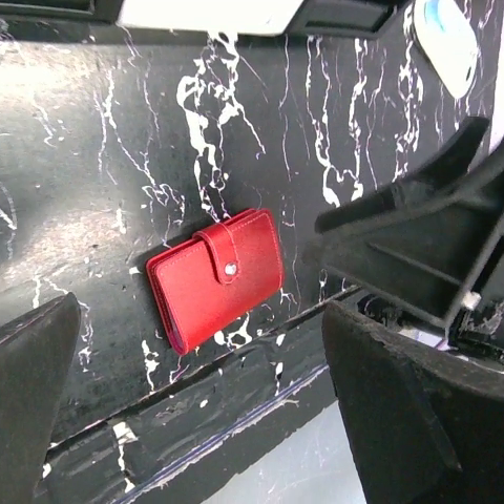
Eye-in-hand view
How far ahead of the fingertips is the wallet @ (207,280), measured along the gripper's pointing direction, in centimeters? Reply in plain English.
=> The axial distance from the jaws to the wallet @ (207,280) is 8.9 centimeters.
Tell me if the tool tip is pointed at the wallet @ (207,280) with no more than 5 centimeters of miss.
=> No.
